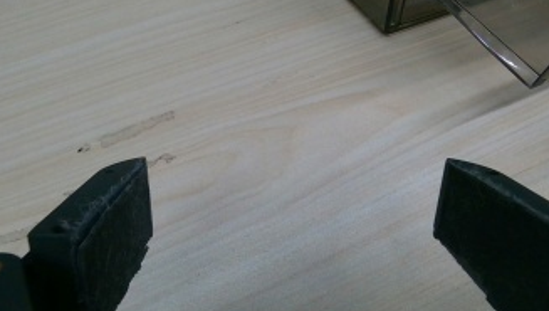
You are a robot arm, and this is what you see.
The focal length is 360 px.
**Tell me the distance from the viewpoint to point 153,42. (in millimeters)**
approx. 219 millimeters

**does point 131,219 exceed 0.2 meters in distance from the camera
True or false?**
false

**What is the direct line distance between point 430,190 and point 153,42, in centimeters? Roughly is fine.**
approx. 18 centimeters

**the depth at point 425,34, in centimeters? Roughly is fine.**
approx. 21 centimeters

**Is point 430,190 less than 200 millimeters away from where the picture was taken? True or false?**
true

